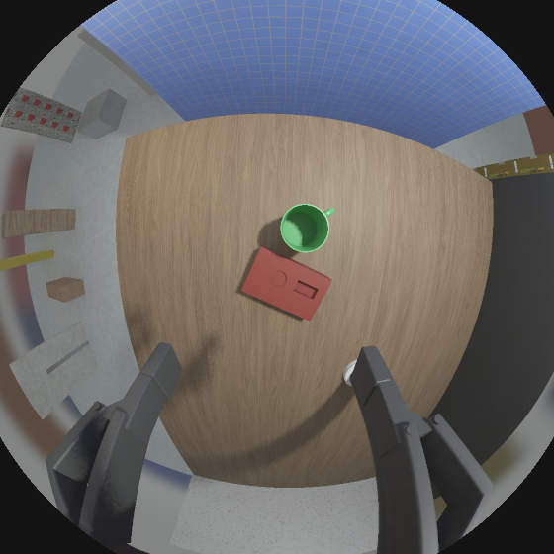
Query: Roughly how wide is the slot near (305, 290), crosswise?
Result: ~24 millimetres
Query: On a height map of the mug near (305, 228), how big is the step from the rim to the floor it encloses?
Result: ~93 millimetres
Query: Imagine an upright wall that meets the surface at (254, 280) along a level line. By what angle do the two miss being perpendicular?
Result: ~0 degrees
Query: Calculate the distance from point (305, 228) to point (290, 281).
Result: ~115 millimetres
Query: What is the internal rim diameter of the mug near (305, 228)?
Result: ~76 millimetres
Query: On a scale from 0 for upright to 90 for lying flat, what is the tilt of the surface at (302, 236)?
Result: ~90 degrees
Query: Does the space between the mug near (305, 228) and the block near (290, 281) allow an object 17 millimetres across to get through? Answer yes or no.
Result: Yes
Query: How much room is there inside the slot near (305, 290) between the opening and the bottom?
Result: ~15 millimetres
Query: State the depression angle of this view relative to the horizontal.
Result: ~77 degrees
